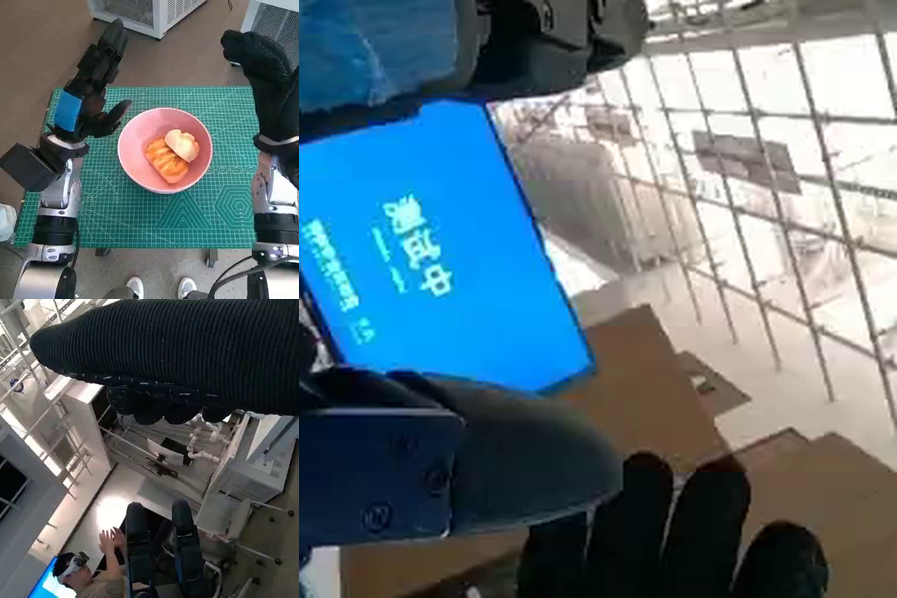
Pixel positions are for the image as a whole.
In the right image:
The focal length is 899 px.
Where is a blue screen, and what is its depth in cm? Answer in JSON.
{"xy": [421, 256], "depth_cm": 124.0}
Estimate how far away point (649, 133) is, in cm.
540.9
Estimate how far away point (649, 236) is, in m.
5.65
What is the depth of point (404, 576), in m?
3.44
